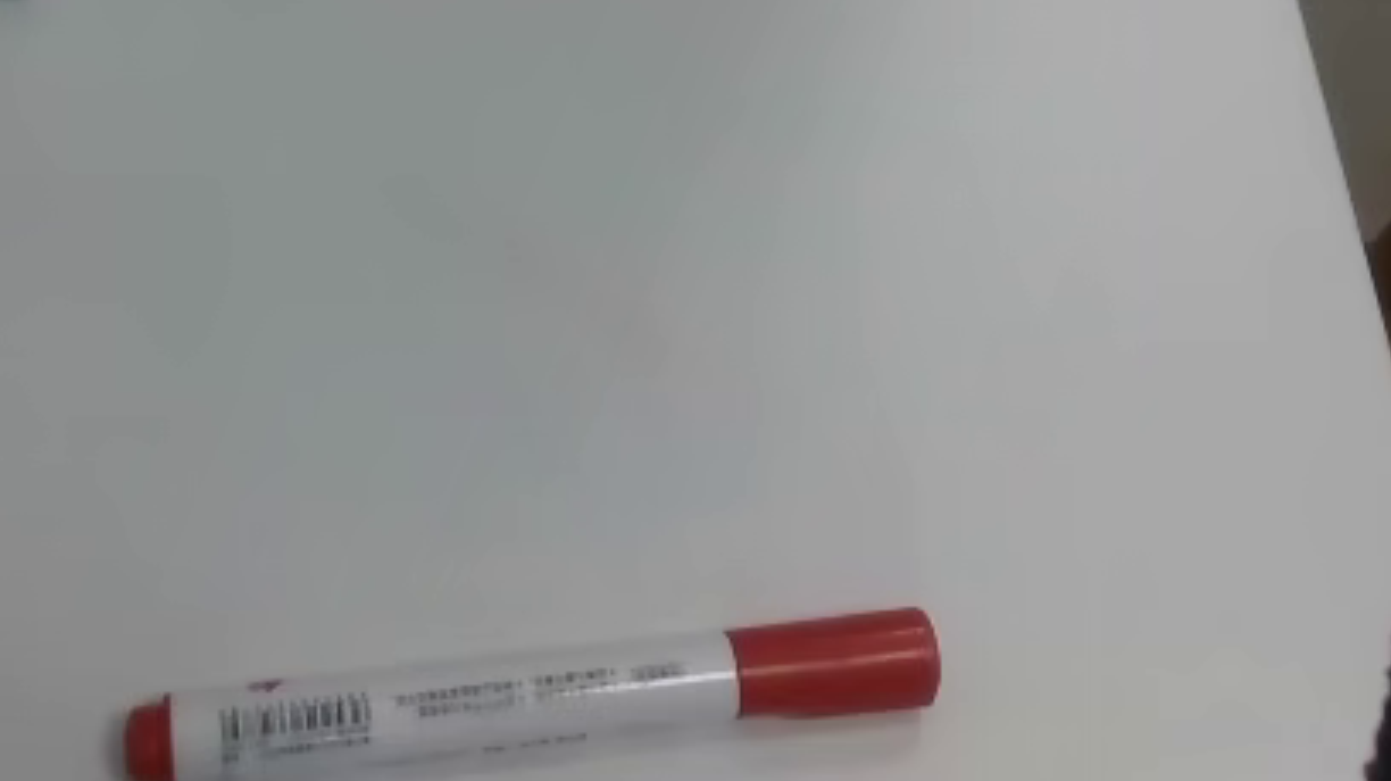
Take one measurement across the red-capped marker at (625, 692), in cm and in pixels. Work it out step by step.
True span ≈ 14.4 cm
Edge pixels: (122, 751), (938, 657)
Span in pixels = sqrt((938 - 122)^2 + (751 - 657)^2) = 821 px
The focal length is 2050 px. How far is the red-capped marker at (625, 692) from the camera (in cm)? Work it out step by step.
Distance = focal length * true span / span in pixels = 2050 * 14.4 / 821 = 36.0 cm
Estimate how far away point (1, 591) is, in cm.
37.4
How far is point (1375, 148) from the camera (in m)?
1.126
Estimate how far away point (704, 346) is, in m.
0.415
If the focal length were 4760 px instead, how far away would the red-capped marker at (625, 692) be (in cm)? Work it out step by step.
Distance = focal length * true span / span in pixels = 4760 * 14.4 / 821 = 83.5 cm
